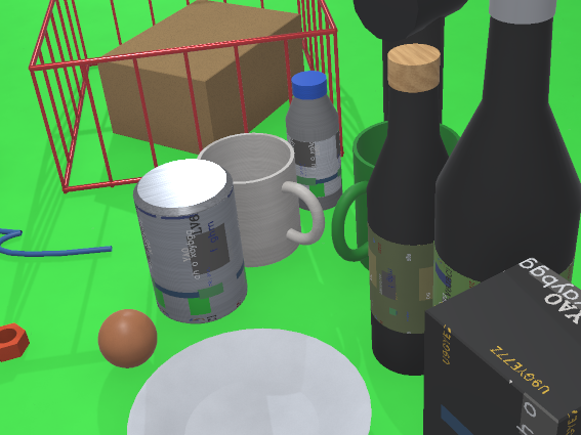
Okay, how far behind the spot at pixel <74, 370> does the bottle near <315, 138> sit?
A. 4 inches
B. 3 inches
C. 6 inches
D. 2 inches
A
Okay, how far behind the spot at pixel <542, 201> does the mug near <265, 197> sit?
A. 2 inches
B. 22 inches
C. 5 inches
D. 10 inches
D
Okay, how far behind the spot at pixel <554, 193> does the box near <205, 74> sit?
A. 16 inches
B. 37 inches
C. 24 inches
A
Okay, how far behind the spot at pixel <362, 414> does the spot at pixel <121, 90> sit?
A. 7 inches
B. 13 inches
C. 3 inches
B
